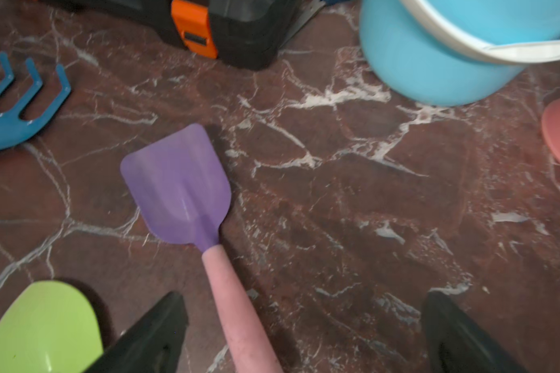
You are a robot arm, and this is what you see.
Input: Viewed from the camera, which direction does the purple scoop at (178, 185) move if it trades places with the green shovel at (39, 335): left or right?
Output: left
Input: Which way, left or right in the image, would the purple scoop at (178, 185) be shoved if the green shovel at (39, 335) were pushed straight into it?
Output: right
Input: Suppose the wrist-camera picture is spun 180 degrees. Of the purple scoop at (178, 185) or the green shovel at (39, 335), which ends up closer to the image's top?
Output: the green shovel
